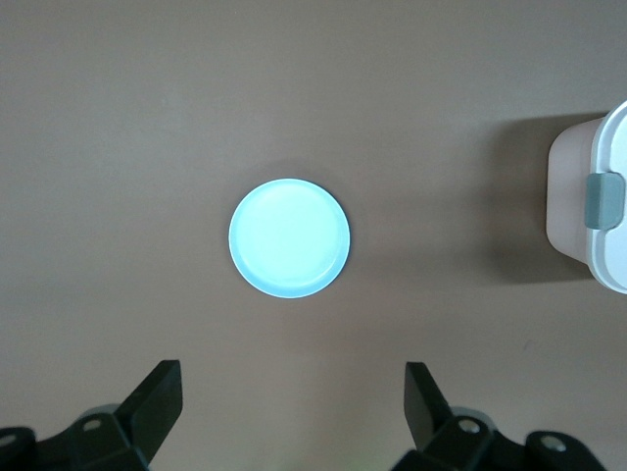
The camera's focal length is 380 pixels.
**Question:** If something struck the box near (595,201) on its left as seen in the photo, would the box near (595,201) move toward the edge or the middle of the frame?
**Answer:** The edge.

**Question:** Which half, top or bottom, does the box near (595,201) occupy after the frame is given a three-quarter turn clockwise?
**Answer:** Top.

